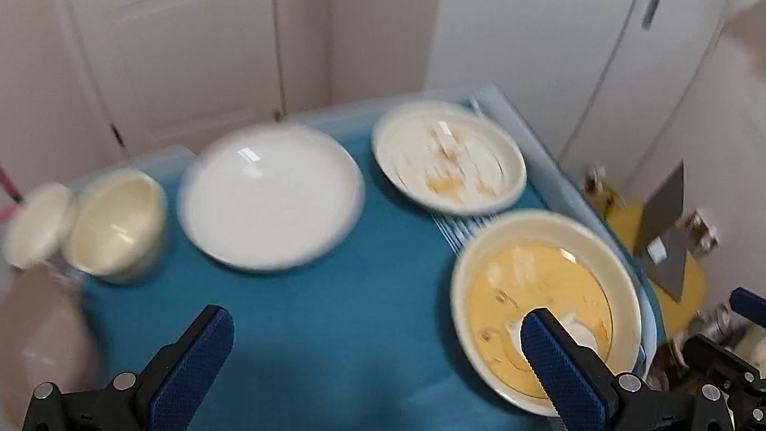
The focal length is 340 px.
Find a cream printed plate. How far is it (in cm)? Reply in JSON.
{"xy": [448, 163], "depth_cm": 42.6}
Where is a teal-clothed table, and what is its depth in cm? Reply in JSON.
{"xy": [322, 372], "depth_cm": 28.1}
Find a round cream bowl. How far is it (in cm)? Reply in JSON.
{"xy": [117, 224], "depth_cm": 30.9}
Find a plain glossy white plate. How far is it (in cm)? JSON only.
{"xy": [270, 202], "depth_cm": 37.8}
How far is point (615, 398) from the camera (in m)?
0.060
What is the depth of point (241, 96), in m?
1.145
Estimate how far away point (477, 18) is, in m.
0.460
